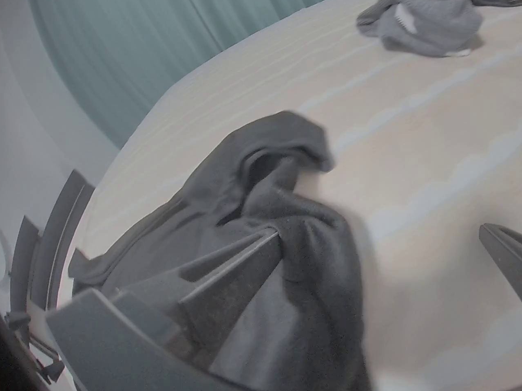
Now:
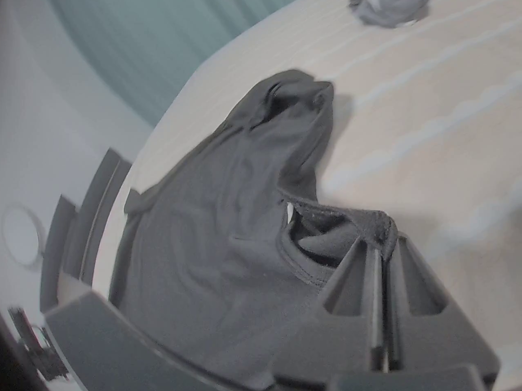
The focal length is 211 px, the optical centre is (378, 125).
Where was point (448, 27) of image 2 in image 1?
out of view
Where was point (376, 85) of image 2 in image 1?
[462, 159]
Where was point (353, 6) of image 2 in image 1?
[364, 25]
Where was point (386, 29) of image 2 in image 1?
[430, 58]
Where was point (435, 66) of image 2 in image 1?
out of view
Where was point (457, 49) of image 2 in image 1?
out of view
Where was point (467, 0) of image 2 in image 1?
out of view
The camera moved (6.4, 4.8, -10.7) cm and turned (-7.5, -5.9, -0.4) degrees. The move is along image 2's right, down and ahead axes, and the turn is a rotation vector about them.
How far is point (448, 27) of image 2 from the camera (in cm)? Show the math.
Same point in image 1: out of view, so can't triangulate
Depth ≈ 25.0 cm
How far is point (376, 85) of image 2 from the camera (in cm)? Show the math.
Same point in image 1: (462, 159)
Lens distortion: small
With the camera's turn undone = (462, 159) rotated by (7.5, 5.9, 0.4) degrees = (487, 133)
Shift in x = 487 - 376 = 111 px
Pixels from centre = 487 - 378 = 109 px
Depth = (focal length × move right - pixels from centre × move ahead) / shift = (211 × 6.4 - 109 × (-10.7)) / 111 = (1350.4 - (-1166.3)) / 111 = 2516.7 / 111 = 22.7 cm
